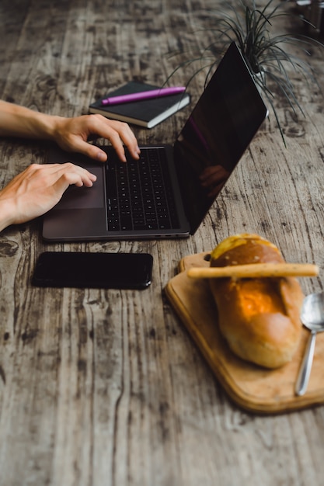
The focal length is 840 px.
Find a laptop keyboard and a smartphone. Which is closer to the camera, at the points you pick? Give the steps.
Laptop keyboard: pixel (140, 193), depth: about 126.4 cm
Smartphone: pixel (92, 270), depth: about 112.6 cm
Comparison: 112.6 < 126.4
Answer: smartphone
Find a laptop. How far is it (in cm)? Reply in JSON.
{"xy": [165, 170], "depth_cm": 132.4}
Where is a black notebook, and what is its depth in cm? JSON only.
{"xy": [141, 107], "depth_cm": 150.4}
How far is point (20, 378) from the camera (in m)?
1.01
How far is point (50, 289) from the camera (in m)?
1.11
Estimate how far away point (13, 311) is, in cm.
108.9
